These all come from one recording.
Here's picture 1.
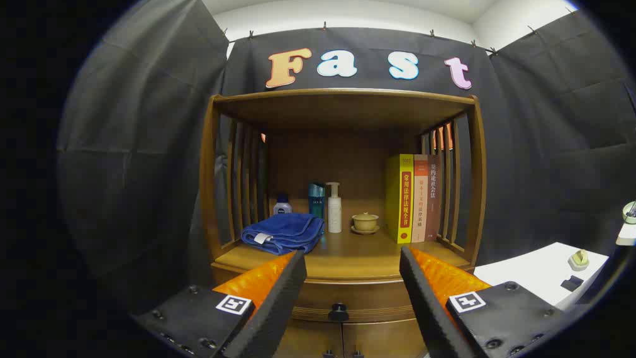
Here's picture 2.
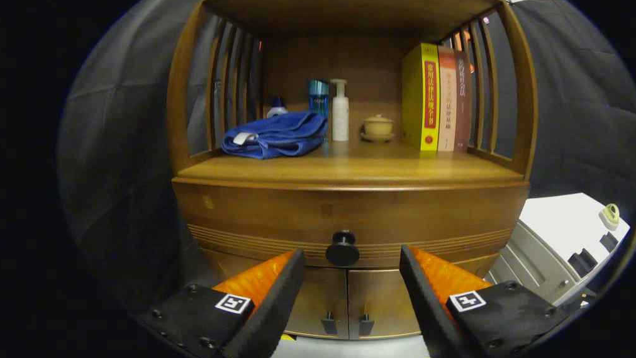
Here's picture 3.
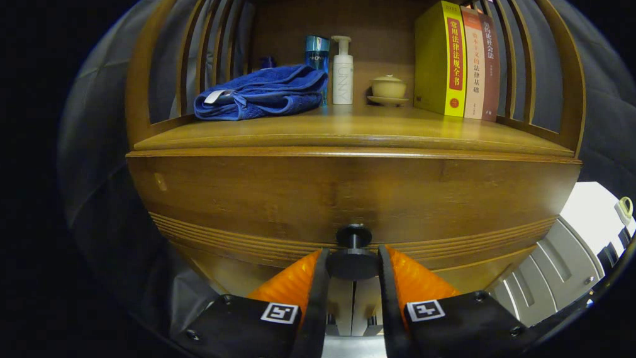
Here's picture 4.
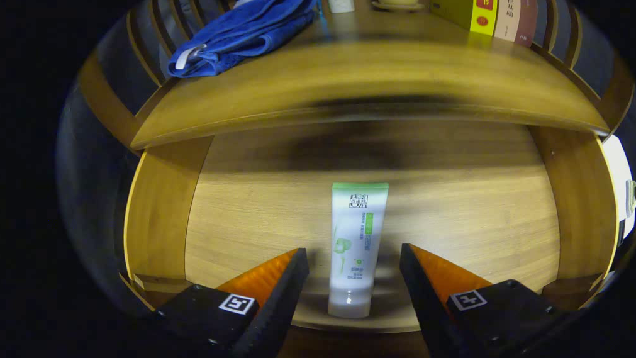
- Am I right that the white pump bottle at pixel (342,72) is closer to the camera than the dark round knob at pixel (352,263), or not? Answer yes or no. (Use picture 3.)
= no
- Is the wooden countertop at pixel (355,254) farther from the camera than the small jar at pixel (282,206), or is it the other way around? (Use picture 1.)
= small jar
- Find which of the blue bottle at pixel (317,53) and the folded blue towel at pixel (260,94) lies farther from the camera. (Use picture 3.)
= blue bottle
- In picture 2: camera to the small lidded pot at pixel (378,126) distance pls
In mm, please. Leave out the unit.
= 463
